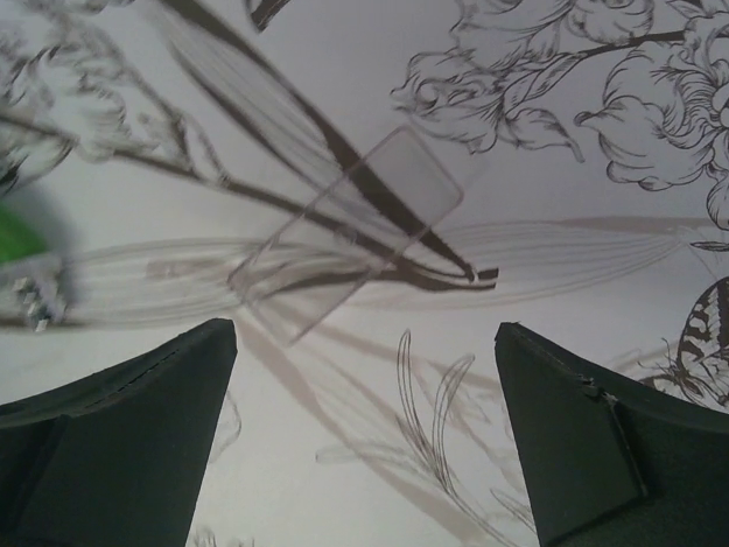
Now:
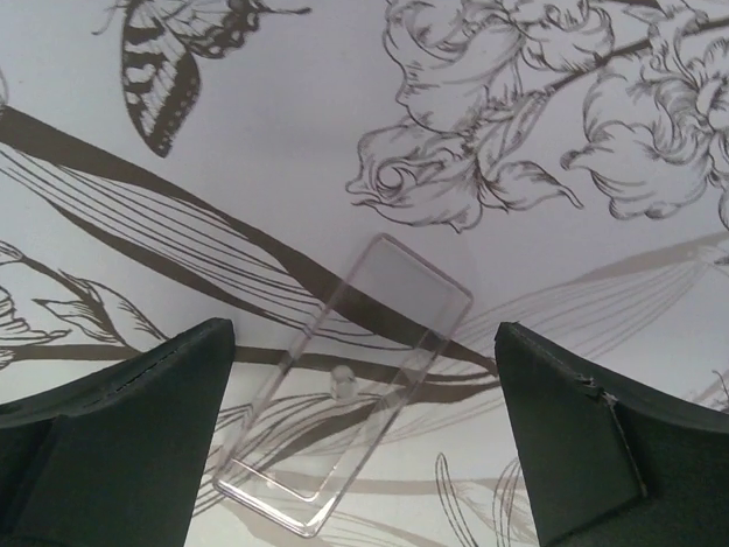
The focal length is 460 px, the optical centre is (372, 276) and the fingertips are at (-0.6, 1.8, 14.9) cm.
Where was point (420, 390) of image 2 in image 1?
[405, 272]
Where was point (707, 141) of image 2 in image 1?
[713, 135]
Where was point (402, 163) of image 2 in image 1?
[440, 85]
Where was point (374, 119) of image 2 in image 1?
[428, 43]
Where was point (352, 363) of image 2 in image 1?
[354, 230]
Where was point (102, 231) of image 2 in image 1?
[202, 76]
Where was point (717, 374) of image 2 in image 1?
[665, 342]
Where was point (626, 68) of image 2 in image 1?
[656, 52]
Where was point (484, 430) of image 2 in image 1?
[448, 324]
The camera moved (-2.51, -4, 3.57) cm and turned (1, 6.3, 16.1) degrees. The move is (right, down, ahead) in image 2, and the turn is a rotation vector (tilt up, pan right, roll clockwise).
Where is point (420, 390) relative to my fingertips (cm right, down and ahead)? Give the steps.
In image 1: (405, 272)
Lens distortion: small
Corrected for the turn = (405, 272) rotated by (-1, -6.3, -16.1) degrees = (354, 278)
Shift in y = 278 − 390 = -112 px
Pixels from centre = 278 − 276 = 2 px
Depth = (focal length × move down − pixels from centre × move ahead) / shift = (460 × (-4) − 2 × 3.57) / (-112) = (-1840 − 7.14) / (-112) = -1847.14 / (-112) = 16.5 cm
Right of the camera = (x − centre x) × depth / focal length = (420 − 372) × 16.5 / 460 = 1.7 cm
Down from the camera = (y − centre y) × depth / focal length = (390 − 276) × 16.5 / 460 = 4.1 cm
Offset = (right, down, depth) − fingertips = (1.7, 4.1, 16.5) − (-0.6, 1.8, 14.9) = (2.3, 2.3, 1.6) cm
Would closing now pinch that exact spot? no
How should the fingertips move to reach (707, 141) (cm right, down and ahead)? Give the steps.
In image 1: (713, 135)
Lens distortion: small
Corrected for the turn = (713, 135) rotated by (-1, -6.3, -16.1) degrees = (593, 77)
Shift in x = 593 − 707 = -114 px
Pixels from centre = 593 − 372 = 221 px
Depth = (focal length × move right − pixels from centre × move ahead) / shift = (460 × (-2.51) − 221 × 3.57) / (-114) = (-1154.6 − 788.97) / (-114) = -1943.57 / (-114) = 17.0 cm
Right of the camera ≈ 12.6 cm
Down from the camera ≈ -5.1 cm
Offset = (right, down, depth) − fingertips = (12.6, -5.1, 17.0) − (-0.6, 1.8, 14.9) = (13.2, -6.9, 2.1) cm
Would closing now pinch that exact spot? no
